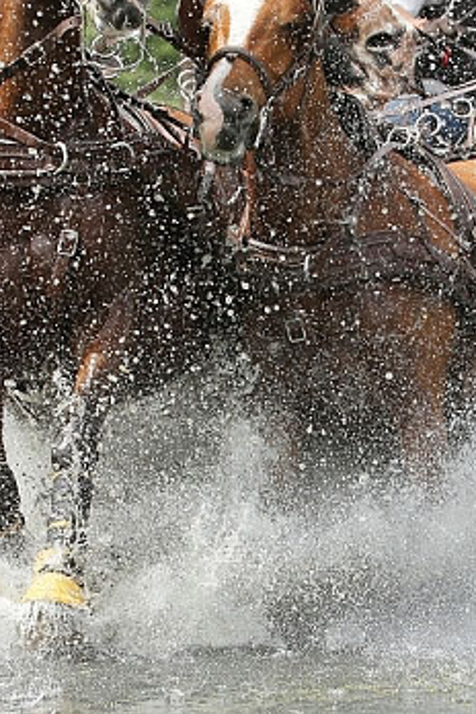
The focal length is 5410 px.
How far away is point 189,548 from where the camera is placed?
1548 centimetres

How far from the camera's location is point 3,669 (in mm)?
13684

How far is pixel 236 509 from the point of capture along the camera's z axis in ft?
51.2

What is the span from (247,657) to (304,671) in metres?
0.68

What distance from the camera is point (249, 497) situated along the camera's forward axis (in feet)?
51.2

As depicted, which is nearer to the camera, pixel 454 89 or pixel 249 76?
pixel 249 76

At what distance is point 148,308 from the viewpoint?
49.1 feet

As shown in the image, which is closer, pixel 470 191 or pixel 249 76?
pixel 249 76

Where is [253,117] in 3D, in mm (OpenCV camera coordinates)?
(39, -601, 13613)

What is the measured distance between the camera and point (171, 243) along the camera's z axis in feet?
49.7

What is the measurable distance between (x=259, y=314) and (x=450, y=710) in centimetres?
298

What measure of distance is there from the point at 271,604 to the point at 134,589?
545mm

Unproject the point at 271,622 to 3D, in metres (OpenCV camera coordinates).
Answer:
(0.09, 0.73, 14.89)

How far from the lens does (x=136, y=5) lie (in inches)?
534

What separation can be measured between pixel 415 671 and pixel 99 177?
213 centimetres

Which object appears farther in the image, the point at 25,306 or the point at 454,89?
the point at 454,89

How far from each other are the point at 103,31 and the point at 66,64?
986 millimetres

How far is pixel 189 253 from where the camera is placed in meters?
15.2

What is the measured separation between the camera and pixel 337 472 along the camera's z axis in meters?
15.3

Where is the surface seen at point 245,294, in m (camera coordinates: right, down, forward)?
(0.02, -0.17, 14.87)

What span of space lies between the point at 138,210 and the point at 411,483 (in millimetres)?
1096
